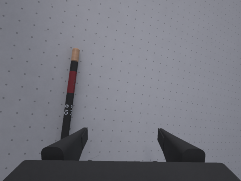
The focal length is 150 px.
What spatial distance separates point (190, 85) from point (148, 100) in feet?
0.273

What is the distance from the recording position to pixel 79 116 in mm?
155

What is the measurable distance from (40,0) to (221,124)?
32.0cm

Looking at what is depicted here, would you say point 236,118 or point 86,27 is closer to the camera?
point 86,27

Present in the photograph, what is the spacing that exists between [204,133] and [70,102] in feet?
0.723

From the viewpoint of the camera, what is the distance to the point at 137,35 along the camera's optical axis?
190 millimetres

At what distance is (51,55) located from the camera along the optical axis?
14.5 cm

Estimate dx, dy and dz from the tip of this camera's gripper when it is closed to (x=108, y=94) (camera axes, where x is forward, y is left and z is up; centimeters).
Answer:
(3.6, 1.6, 3.5)

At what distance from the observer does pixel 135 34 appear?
18.9cm

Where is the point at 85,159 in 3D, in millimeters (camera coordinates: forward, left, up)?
(157, 37, -73)

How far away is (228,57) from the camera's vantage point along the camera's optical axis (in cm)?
27.9

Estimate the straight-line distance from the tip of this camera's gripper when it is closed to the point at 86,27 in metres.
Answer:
0.119

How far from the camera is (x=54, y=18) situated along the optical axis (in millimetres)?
148

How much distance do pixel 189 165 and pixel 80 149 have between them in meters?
0.079

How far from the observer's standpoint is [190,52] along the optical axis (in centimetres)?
23.4

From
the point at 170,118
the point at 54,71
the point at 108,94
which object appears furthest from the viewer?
the point at 170,118

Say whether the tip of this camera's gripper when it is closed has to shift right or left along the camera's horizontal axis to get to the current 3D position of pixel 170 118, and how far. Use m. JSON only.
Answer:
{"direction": "right", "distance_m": 0.069}

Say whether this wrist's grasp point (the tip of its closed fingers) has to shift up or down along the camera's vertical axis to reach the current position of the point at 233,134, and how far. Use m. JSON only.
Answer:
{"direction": "down", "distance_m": 0.043}

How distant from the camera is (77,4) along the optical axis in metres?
0.158

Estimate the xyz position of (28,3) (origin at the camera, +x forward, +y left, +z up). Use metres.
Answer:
(0.138, 0.087, 0.082)

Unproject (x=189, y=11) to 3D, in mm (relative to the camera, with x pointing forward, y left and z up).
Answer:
(236, -112, 126)

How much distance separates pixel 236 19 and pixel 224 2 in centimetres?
4.7

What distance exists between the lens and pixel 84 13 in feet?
0.528

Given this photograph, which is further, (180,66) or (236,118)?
(236,118)

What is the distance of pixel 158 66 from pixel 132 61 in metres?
0.043

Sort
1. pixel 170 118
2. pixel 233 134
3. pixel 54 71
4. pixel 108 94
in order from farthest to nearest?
pixel 233 134 > pixel 170 118 > pixel 108 94 > pixel 54 71

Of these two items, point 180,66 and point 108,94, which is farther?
point 180,66
